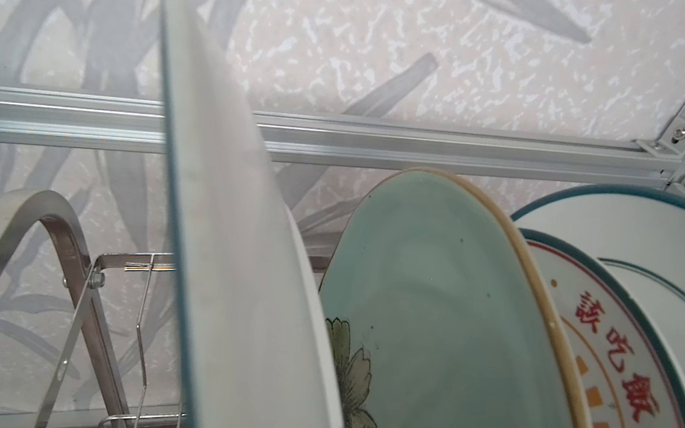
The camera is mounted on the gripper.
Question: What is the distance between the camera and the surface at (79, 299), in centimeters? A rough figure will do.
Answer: 22 cm

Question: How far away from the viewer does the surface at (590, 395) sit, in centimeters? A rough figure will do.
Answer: 17 cm

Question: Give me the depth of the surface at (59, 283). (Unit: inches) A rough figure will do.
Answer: 16 in

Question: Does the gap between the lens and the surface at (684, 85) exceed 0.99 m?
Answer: No

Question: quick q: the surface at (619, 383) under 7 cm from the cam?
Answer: No

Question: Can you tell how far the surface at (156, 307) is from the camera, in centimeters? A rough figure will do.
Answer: 44 cm

